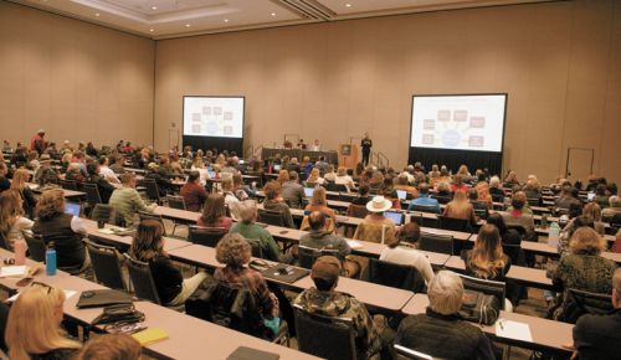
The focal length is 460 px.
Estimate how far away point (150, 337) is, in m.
2.752
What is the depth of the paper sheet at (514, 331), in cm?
304.7
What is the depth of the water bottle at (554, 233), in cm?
558.2
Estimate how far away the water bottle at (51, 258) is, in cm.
374.2
